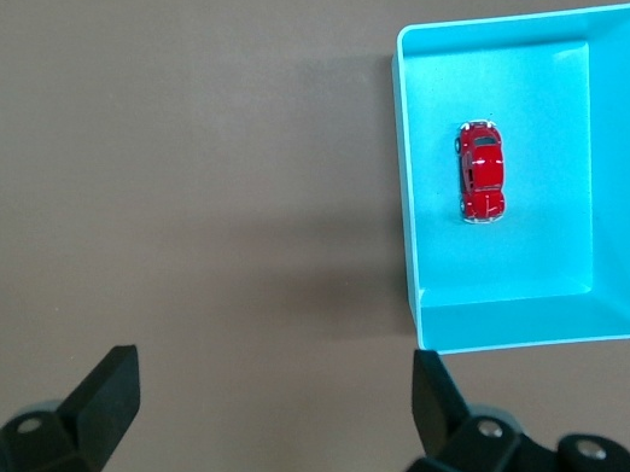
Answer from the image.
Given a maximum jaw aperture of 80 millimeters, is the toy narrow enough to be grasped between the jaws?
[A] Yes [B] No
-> A
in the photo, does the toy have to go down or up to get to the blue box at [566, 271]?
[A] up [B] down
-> B
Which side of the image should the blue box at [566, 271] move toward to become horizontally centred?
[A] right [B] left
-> B
